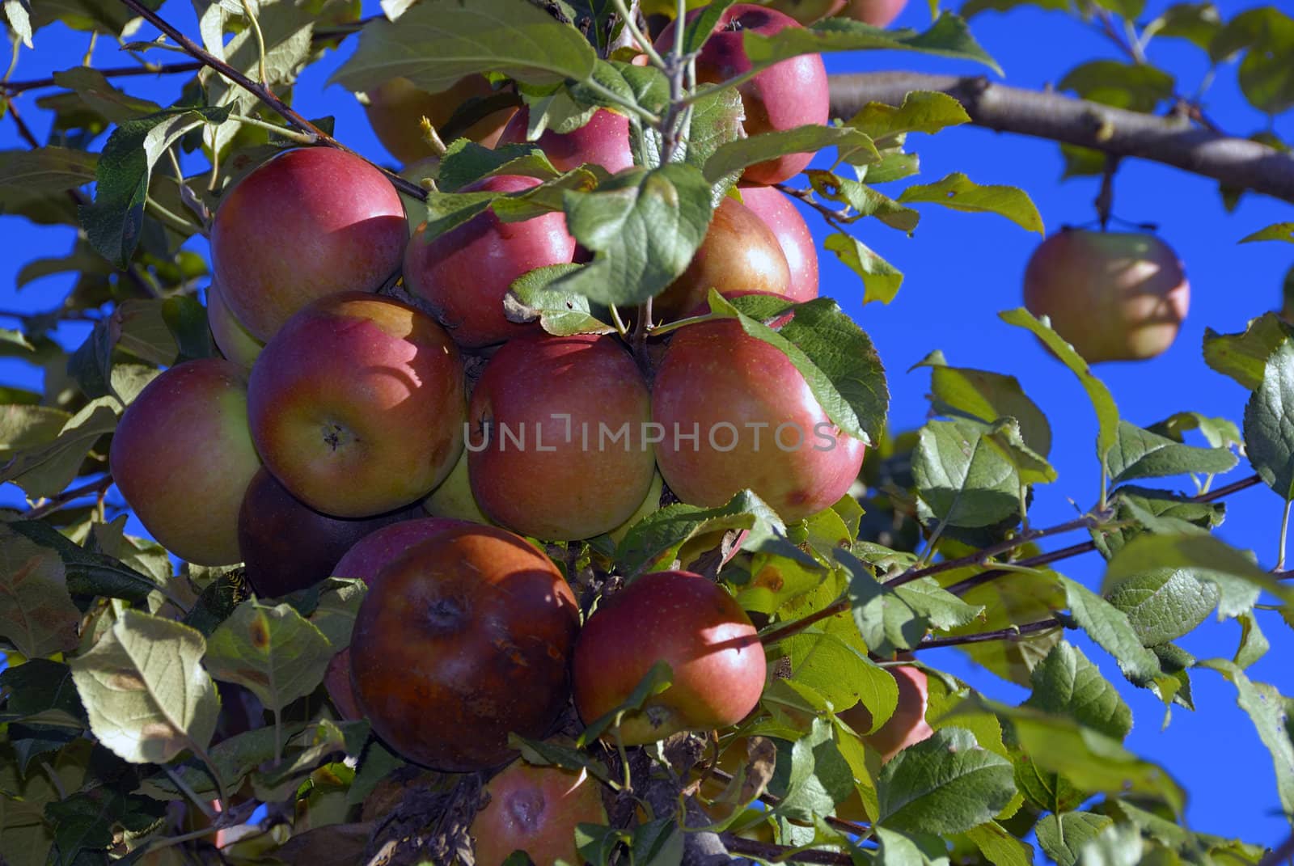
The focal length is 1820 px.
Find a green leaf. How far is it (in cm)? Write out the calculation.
Pixel: (637, 232)
Edge pixels: (569, 292), (700, 174)
Apparent span = √((700 - 569)² + (292 - 174)²) = 176 px
True span ≈ 5.2 cm
Depth = focal length · true span / apparent span = 1820 · 5.2 / 176 = 53.8 cm
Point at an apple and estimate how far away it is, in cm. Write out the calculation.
Pixel: (465, 648)
Edge pixels: (408, 758), (519, 538)
Apparent span = √((519 - 408)² + (758 - 538)²) = 246 px
True span ≈ 8.2 cm
Depth = focal length · true span / apparent span = 1820 · 8.2 / 246 = 60.7 cm
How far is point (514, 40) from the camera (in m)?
0.59
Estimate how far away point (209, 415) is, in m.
0.74
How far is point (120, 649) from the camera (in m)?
0.60
